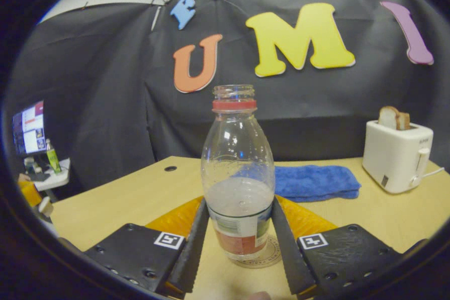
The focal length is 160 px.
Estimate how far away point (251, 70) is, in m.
0.61
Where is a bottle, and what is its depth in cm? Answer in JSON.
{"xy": [238, 167], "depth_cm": 10.3}
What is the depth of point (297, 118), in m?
0.54
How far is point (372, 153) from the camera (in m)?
0.34
